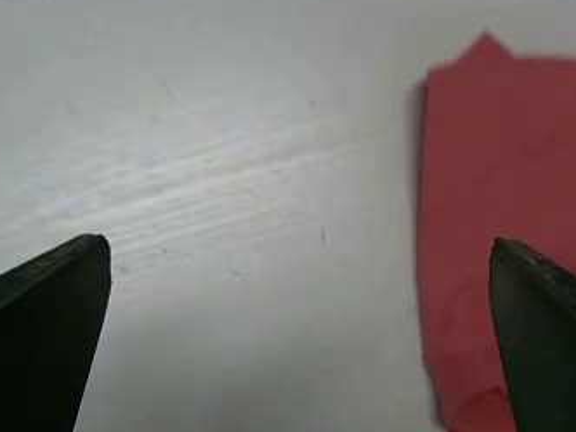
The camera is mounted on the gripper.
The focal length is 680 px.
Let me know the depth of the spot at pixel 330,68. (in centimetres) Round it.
The camera is 33 cm from the spot at pixel 330,68.
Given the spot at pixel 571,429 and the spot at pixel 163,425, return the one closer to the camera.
Should be the spot at pixel 571,429.
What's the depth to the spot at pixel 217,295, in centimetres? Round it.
Its depth is about 31 cm.
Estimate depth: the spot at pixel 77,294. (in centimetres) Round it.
I'd say 14 cm.
